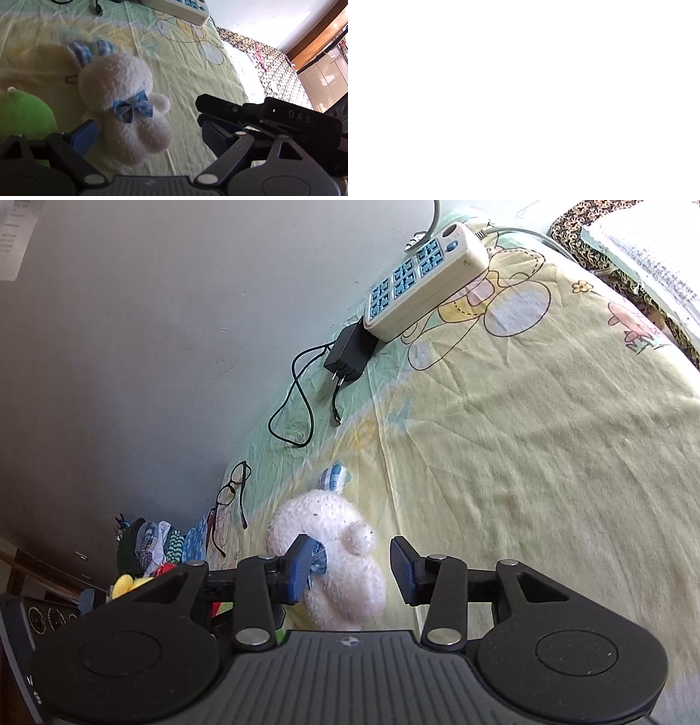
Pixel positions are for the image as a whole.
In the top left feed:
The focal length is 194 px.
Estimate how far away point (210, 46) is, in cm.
40.2
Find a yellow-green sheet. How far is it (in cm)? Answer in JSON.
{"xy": [185, 69], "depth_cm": 32.2}
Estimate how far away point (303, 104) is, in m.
0.77
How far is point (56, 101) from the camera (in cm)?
20.2
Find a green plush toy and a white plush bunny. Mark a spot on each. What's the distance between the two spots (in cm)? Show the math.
Green plush toy: pixel (16, 113), depth ~ 11.2 cm
White plush bunny: pixel (125, 105), depth ~ 18.4 cm
Gap in the image plane ~ 7.2 cm
Depth gap = 18.4 - 11.2 = 7.2 cm
Total distance = sqrt(gap in the image plane**2 + depth gap**2) = sqrt(7.2**2 + 7.2**2) = 10.2 cm
